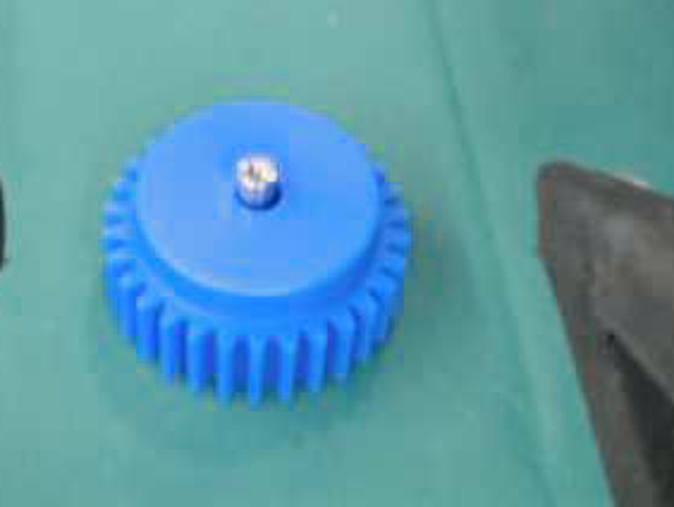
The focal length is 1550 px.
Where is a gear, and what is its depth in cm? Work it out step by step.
Position in the image: (256, 249)
Endpoints: (106, 252), (409, 252)
Size in the image = 409 - 106 = 303 px
Actual size: about 8.8 cm
Depth = focal length * actual size / size in the image = 1550 * 8.8 / 303 = 45.0 cm
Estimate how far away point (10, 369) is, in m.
0.449
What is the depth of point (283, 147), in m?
0.455
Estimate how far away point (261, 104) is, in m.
0.465
